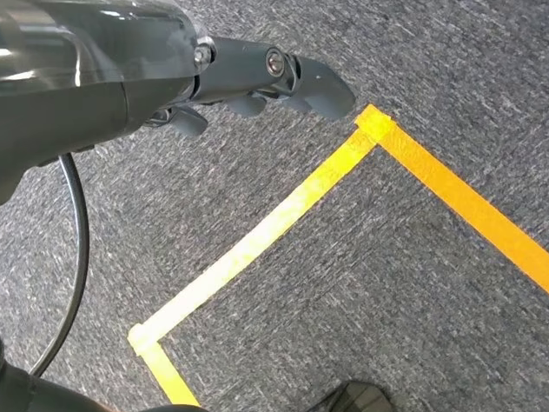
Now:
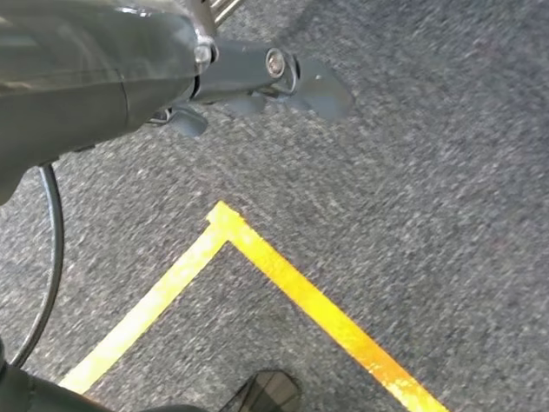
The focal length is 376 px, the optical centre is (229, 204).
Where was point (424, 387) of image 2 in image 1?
out of view
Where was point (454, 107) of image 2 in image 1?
out of view
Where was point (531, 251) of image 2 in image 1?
out of view
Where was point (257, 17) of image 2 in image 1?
out of view
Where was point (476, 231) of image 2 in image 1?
out of view
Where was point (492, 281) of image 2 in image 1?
out of view
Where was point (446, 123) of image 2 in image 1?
out of view
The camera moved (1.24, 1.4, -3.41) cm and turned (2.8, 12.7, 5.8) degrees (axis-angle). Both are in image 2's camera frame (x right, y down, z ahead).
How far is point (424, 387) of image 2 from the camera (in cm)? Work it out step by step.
In image 1: out of view, so can't triangulate
Depth ≈ 66.4 cm
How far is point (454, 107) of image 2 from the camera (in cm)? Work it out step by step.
In image 1: out of view, so can't triangulate
Depth ≈ 76.2 cm
